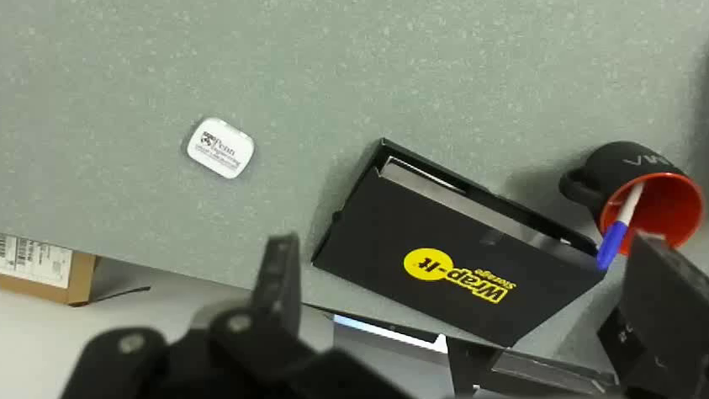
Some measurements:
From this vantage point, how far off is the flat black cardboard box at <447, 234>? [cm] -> 60.8 cm
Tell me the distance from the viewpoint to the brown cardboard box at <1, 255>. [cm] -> 89.1 cm
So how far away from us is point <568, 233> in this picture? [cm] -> 66.1 cm
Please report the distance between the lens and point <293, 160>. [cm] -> 63.3 cm
